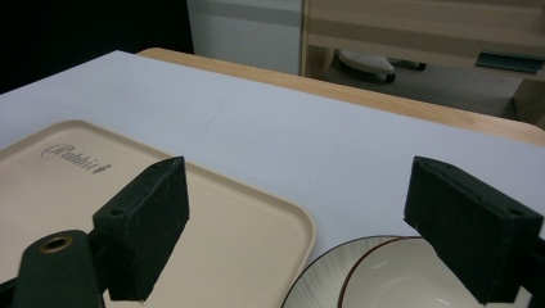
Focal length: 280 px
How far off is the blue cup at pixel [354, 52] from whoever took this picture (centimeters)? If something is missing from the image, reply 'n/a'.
n/a

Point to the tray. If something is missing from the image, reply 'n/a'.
[257, 212]

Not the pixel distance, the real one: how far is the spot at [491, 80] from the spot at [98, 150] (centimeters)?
216.1 centimetres

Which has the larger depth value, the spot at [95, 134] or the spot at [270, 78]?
The spot at [270, 78]

